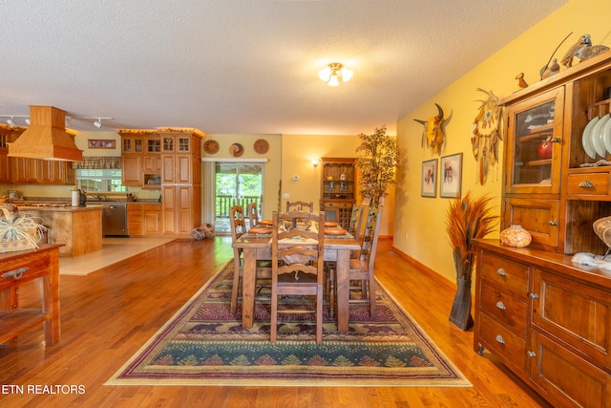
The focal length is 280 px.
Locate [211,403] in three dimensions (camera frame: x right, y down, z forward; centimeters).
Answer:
(-54, 114, 161)

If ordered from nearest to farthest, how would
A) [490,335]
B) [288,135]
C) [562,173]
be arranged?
[562,173] → [490,335] → [288,135]

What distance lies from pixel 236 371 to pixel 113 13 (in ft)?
9.50

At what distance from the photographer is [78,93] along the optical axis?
4195 millimetres

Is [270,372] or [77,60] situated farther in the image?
[77,60]

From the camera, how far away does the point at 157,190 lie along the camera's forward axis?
7387 mm

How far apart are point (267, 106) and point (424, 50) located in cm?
272

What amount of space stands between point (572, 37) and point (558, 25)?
0.64 feet

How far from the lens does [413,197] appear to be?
15.9 feet

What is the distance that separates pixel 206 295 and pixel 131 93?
321 cm

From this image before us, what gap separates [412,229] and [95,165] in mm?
7754

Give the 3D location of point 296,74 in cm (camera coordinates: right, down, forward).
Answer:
(-11, -158, 342)

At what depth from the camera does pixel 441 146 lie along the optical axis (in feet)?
13.0

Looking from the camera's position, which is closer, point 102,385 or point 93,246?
point 102,385

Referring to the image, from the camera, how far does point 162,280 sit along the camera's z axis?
3766 mm

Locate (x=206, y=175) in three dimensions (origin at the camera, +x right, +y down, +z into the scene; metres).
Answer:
(-2.61, -0.76, 7.45)

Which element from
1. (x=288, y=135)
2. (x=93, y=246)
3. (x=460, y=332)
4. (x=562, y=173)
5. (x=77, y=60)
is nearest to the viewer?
(x=562, y=173)

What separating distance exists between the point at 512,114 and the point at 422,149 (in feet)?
8.60

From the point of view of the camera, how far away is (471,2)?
209cm

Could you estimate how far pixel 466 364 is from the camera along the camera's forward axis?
202 cm

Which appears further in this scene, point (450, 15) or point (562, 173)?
point (450, 15)

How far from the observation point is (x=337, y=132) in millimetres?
6754

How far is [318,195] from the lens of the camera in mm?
7172
